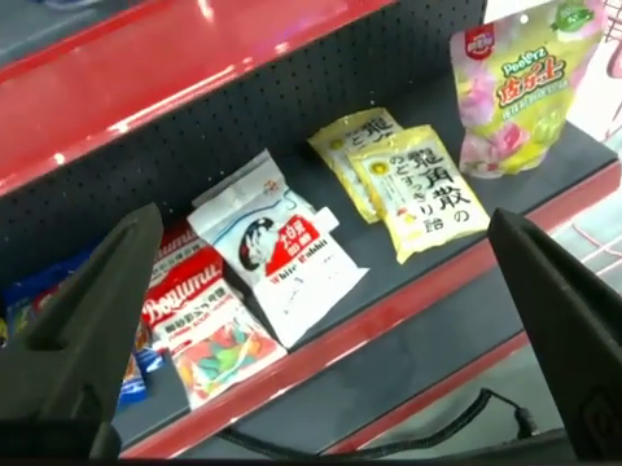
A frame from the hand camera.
Say which is more distant from the camera: the surface at 621,111 or the white snack bag at pixel 277,246.
=> surface at 621,111
camera to the surface at 394,78 distance pls
In cm, please. Just the number.
=> 67.8
What's the depth of the surface at 275,140 in this frame (cm)? Just the number.
=> 64.6
Depth of the surface at 423,300 from the viewer (cm)? Just the number.
=> 55.3
How far apart, point to point, are the surface at 423,300 and the white snack bag at pixel 277,246 (cm)? Just the number.
=> 19.9
Based on this photo, what's the distance between the surface at 309,359 and the surface at 60,150 (cm)? Just the number.
=> 40.7
The surface at 60,150 is how far from the camera (cm)? Just the number.
=> 17.0
Pick the nearer of the surface at 309,359 and the surface at 357,194.
=> surface at 309,359
